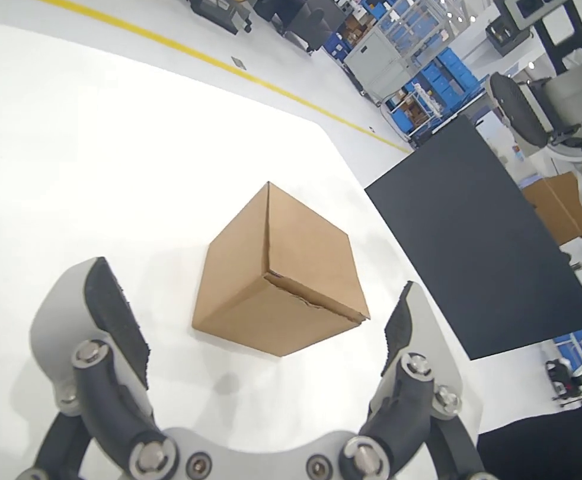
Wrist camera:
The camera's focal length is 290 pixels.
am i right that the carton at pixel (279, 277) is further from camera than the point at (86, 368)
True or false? true
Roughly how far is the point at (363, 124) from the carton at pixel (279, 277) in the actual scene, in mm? roughly 4691 mm
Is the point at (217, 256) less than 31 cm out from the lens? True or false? true
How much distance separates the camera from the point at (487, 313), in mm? Somewhere near 973 mm.
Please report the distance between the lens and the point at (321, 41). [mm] 4371 mm.
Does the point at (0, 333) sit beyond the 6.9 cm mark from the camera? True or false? true
